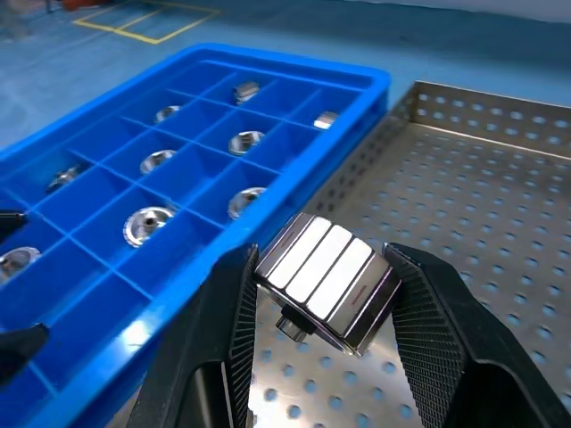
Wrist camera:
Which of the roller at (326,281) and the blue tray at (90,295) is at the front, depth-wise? In the comparison between the roller at (326,281) and the blue tray at (90,295), the closer to the camera is the roller.
